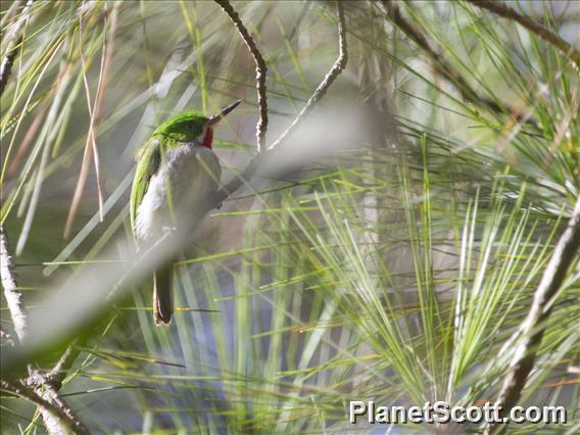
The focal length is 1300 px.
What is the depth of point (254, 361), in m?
0.501
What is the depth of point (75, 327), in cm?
33.5
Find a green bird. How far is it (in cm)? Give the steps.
Position in the image: (173, 187)
Endpoints: (156, 322), (191, 111)
Size in pixels = √((191 − 156)² + (322 − 111)²) = 214 px
True size ≈ 9.3 cm
Depth = focal length × true size / size in pixels = 1300 × 9.3 / 214 = 56.5 cm
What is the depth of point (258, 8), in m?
0.463
